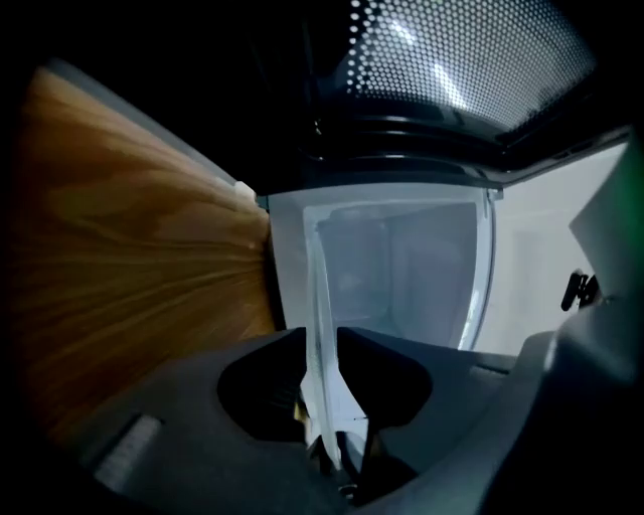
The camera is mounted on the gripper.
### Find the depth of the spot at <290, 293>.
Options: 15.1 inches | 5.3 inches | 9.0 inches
5.3 inches

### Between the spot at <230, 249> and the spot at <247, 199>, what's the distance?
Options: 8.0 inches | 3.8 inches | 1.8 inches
1.8 inches

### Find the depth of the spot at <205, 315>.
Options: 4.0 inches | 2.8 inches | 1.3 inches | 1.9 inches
2.8 inches

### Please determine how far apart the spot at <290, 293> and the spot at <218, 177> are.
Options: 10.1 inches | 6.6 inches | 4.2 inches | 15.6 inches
4.2 inches

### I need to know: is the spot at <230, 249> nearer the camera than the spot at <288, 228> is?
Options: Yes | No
Yes

